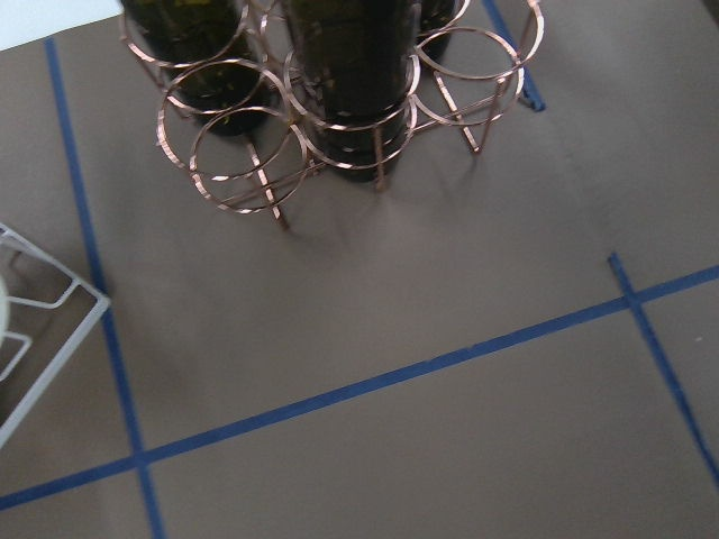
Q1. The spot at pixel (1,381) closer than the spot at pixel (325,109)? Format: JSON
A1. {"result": false}

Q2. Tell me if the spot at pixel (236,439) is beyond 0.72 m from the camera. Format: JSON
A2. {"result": false}

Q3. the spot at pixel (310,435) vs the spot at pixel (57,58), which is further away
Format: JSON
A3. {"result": "spot at pixel (57,58)"}

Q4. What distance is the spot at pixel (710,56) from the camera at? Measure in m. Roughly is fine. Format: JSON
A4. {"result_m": 0.45}

